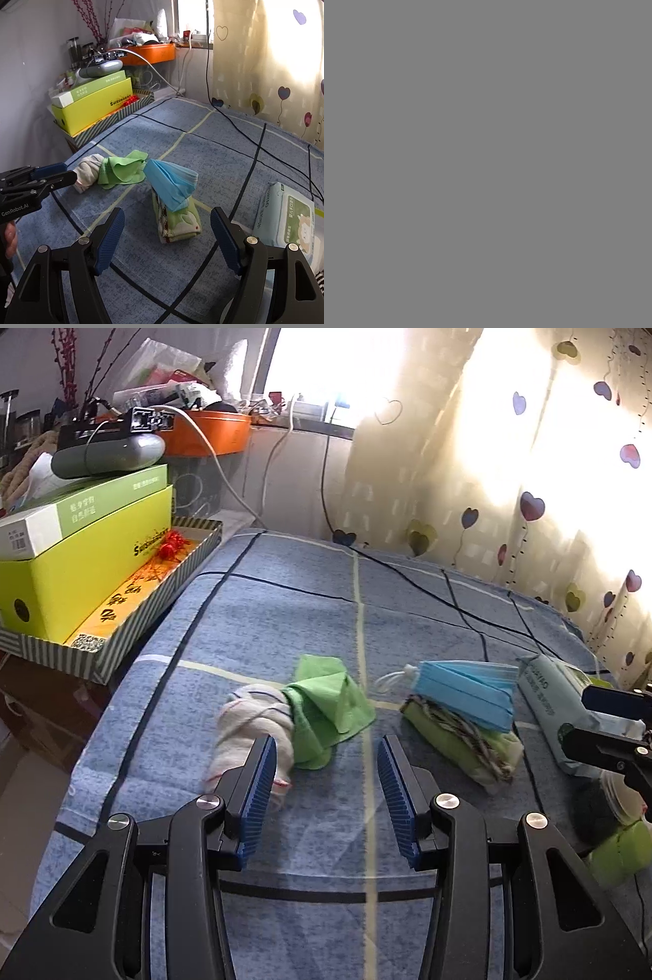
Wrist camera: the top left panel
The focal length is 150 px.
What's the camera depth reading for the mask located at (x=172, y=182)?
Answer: Approximately 18.8 centimetres.
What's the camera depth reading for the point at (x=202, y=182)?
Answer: Approximately 26.3 centimetres.
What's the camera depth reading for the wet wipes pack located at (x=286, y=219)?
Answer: Approximately 13.1 centimetres.
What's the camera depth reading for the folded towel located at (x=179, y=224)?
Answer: Approximately 18.1 centimetres.
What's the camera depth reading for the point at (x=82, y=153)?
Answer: Approximately 33.6 centimetres.
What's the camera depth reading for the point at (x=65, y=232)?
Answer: Approximately 20.3 centimetres.
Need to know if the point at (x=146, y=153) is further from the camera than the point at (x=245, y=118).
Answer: no
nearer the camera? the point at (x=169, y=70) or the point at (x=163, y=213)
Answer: Pretty sure it's the point at (x=163, y=213).
